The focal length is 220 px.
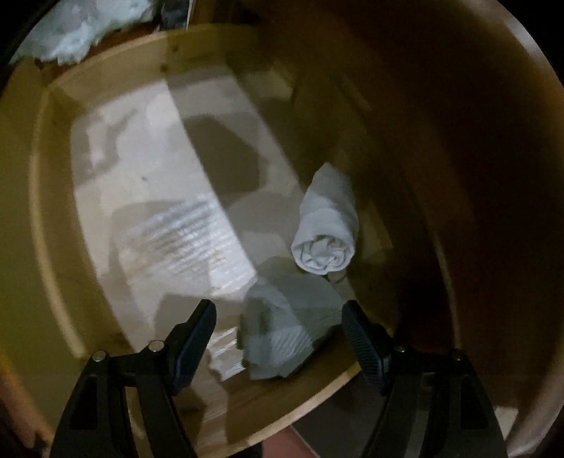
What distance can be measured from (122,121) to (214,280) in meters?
0.202

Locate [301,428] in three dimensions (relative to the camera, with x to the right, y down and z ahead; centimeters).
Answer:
(3.2, 25.9, 22.0)

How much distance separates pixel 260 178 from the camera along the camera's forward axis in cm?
20.6

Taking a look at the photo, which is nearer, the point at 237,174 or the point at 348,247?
the point at 348,247

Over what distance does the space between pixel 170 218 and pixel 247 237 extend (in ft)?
0.237

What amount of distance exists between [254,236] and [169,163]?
0.110 metres

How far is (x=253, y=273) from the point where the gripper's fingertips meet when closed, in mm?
66

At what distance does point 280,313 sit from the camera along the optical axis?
0.159m

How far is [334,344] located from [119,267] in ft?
0.654

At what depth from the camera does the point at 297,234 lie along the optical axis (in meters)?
0.176

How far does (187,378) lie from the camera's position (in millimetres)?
68

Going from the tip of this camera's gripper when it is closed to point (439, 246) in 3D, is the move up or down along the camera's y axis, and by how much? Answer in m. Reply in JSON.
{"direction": "up", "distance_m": 0.035}

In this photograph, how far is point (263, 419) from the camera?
116mm

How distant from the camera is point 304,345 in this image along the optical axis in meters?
0.159

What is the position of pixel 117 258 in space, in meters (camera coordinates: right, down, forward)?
(-0.140, 0.013, 0.150)

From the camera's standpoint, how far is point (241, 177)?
20.0 centimetres

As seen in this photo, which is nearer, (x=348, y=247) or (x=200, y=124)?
(x=348, y=247)

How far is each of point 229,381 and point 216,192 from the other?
17.5cm

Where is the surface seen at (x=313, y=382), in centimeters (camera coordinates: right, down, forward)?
(2.6, 10.4, 13.7)

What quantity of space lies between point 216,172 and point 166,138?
0.220 feet

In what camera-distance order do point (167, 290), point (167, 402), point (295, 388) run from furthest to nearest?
1. point (167, 290)
2. point (295, 388)
3. point (167, 402)

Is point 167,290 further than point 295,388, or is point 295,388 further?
point 167,290

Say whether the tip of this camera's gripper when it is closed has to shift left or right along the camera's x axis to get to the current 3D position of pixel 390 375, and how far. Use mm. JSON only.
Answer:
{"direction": "right", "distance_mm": 37}

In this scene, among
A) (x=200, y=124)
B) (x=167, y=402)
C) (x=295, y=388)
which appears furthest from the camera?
(x=200, y=124)

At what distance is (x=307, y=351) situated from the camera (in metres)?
0.159

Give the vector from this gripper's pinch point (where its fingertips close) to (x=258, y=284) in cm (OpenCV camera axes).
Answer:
(-1.8, -0.2, 5.2)

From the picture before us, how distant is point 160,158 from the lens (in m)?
0.176
